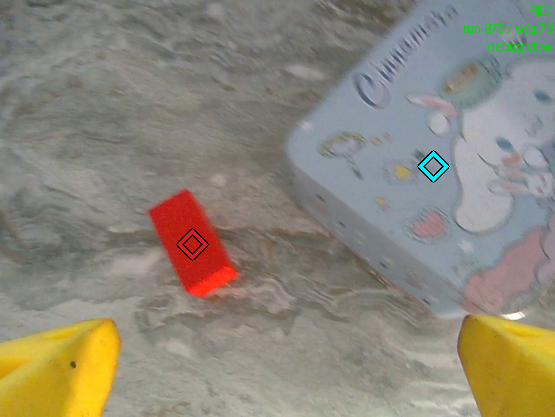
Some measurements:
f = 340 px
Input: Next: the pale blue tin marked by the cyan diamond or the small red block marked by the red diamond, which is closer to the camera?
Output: pale blue tin
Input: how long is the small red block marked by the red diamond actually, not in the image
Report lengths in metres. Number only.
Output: 0.064
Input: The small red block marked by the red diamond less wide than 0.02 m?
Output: No.
